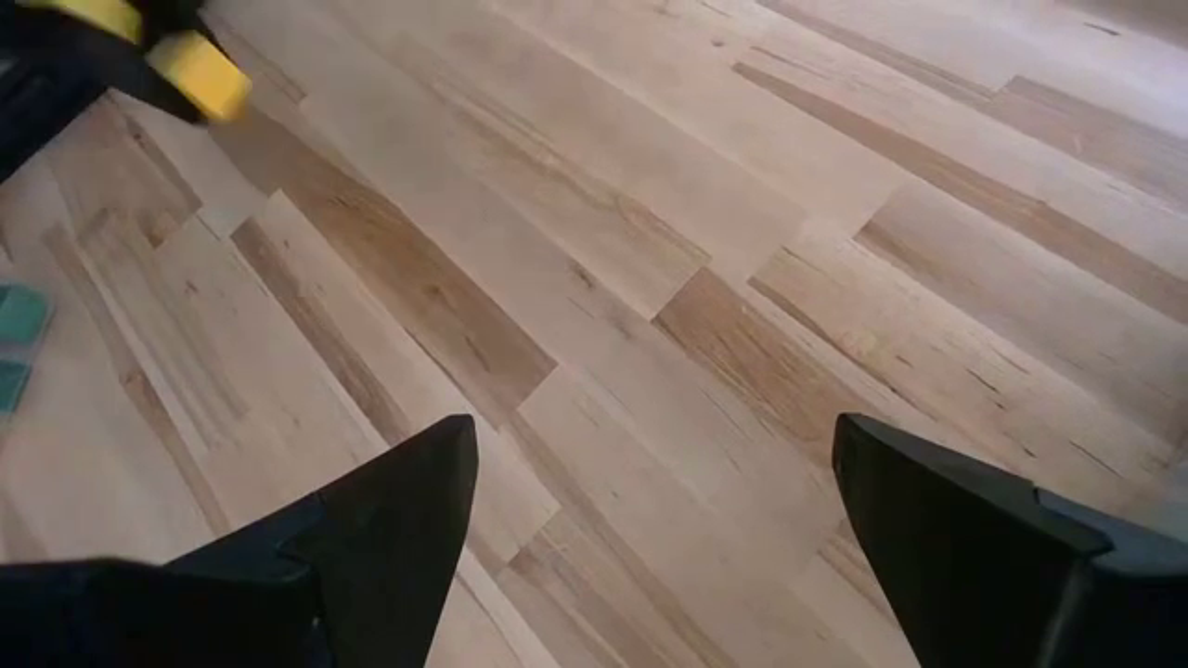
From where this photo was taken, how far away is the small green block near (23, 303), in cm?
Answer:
I'd estimate 39.6 cm.
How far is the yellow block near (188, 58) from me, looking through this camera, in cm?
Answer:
Maybe 32.7 cm.
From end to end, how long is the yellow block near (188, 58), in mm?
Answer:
Around 54 mm long.
